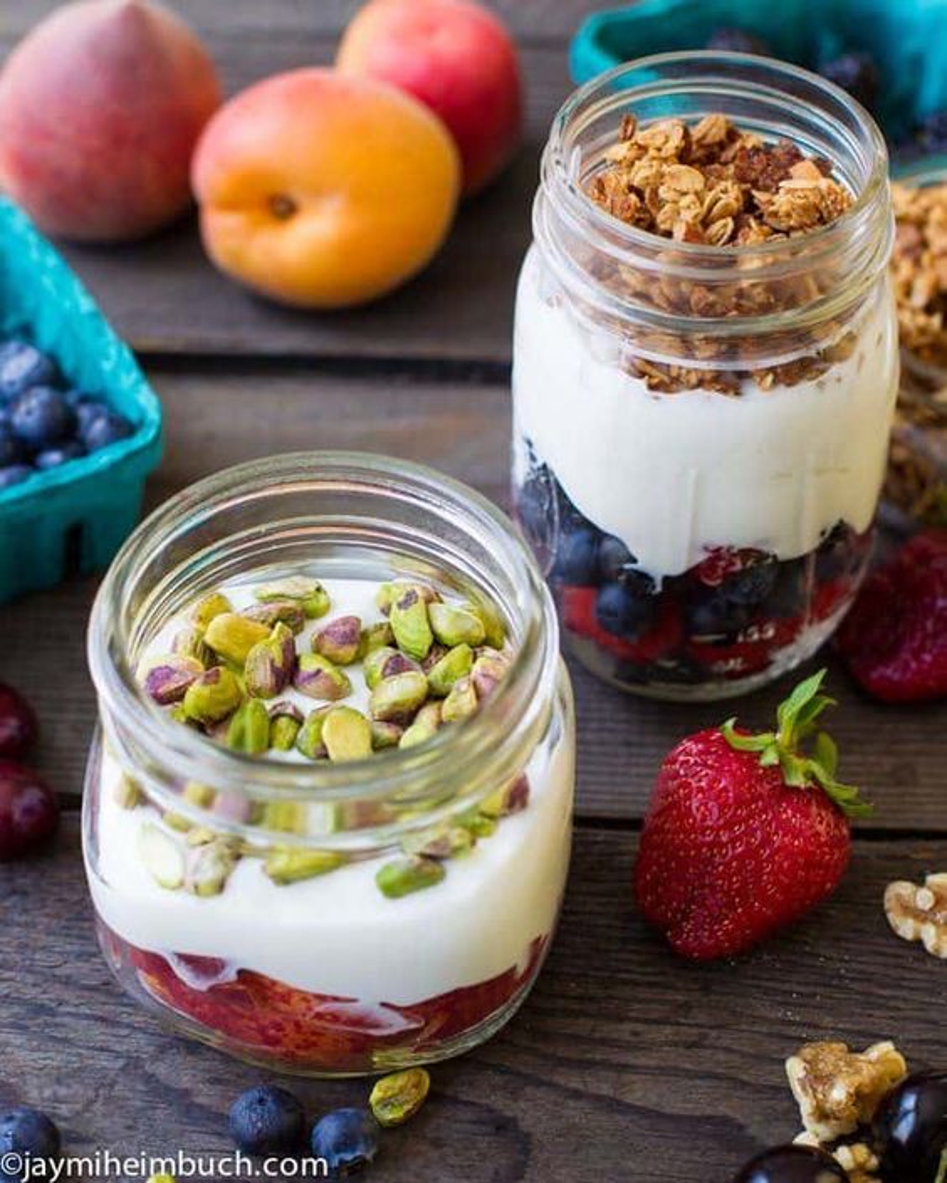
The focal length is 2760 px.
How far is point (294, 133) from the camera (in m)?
0.67
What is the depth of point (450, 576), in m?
0.55
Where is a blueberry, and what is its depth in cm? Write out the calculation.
Location: (267, 1121)
Edge pixels: (230, 1115), (303, 1128)
Size in the image = sqrt((303 - 230)^2 + (1128 - 1115)^2) = 74 px
Actual size: about 1.4 cm
Distance = focal length * actual size / size in the image = 2760 * 1.4 / 74 = 52.2 cm
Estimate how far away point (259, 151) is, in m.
0.67
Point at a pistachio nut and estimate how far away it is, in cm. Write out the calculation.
Location: (299, 865)
Edge pixels: (264, 868), (345, 859)
Size in the image = sqrt((345 - 264)^2 + (868 - 859)^2) = 81 px
Actual size: about 1.5 cm
Distance = focal length * actual size / size in the image = 2760 * 1.5 / 81 = 51.1 cm
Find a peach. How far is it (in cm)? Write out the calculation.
Location: (323, 188)
Edge pixels: (195, 192), (457, 185)
Size in the image = sqrt((457 - 195)^2 + (192 - 185)^2) = 262 px
Actual size: about 6.4 cm
Distance = focal length * actual size / size in the image = 2760 * 6.4 / 262 = 67.4 cm
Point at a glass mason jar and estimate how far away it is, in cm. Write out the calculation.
Location: (701, 395)
Edge pixels: (690, 697), (716, 52)
Size in the image = sqrt((716 - 690)^2 + (697 - 52)^2) = 646 px
Actual size: about 13.0 cm
Distance = focal length * actual size / size in the image = 2760 * 13.0 / 646 = 55.5 cm
